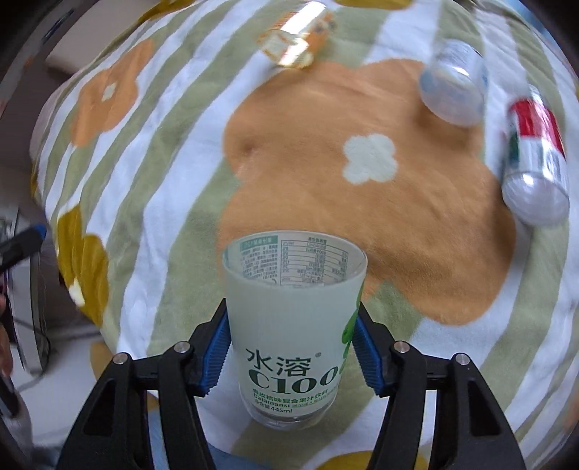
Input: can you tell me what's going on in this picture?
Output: a black gripper with blue pads is around a whitish container with green print, over a striped, flowery cloth with a few other small containers on it.
Input: How far away does the cup located at (293, 325) sit from the point where this was shot? Roughly is fine. Don't use digits.
Output: three inches
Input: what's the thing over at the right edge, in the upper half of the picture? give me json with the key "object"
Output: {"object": "shiny silver container with a red label"}
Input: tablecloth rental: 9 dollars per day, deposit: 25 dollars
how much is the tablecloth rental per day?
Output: the rental is 9 dollars per day.
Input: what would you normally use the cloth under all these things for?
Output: it's normally used to cover and protect a table.
